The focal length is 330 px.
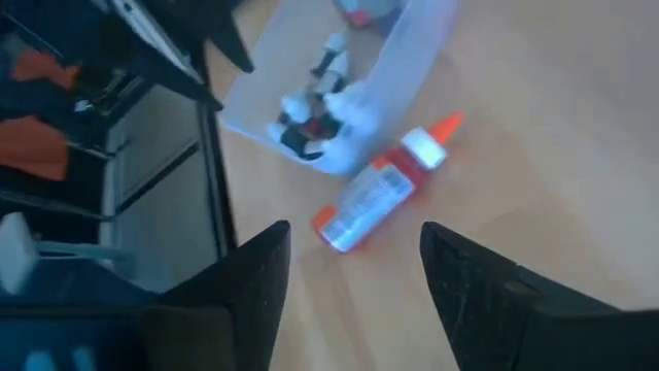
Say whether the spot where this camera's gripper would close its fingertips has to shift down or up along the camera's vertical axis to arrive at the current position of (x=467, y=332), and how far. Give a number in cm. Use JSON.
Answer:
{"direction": "down", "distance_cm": 1.7}

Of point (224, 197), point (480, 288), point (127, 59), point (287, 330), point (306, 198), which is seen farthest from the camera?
point (224, 197)

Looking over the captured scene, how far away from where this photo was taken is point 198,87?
0.178 meters

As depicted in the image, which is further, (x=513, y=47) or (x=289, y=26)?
(x=289, y=26)

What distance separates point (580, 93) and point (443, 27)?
102 mm

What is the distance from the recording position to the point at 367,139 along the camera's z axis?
0.226m

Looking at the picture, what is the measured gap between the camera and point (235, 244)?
0.315 metres

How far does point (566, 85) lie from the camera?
0.196 metres

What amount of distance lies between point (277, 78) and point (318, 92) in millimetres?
47

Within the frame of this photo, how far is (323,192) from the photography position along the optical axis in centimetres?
27.2

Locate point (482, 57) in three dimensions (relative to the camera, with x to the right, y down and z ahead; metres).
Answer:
(0.108, -0.090, 0.232)

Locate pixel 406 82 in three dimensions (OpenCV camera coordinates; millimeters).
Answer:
(54, -71, 230)

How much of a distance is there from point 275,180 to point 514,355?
0.858ft

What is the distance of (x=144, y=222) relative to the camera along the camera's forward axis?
1830 mm

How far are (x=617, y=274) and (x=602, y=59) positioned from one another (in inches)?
4.77

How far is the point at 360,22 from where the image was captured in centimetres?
29.8

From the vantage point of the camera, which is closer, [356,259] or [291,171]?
[356,259]

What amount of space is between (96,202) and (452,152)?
8.134ft

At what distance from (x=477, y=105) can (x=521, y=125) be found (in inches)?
1.25

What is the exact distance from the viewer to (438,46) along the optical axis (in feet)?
0.808

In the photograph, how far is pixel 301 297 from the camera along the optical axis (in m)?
0.253

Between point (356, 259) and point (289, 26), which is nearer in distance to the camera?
point (356, 259)

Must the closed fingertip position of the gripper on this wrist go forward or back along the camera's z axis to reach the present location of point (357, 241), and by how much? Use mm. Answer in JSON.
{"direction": "forward", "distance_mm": 110}

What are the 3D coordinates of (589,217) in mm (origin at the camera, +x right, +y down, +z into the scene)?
(135, 17, 170)

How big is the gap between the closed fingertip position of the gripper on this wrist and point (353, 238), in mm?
107

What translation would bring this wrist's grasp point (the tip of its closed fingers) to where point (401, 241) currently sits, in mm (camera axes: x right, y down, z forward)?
(38, 19, 113)

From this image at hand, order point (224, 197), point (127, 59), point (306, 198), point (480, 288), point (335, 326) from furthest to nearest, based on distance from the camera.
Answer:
point (224, 197), point (306, 198), point (335, 326), point (127, 59), point (480, 288)
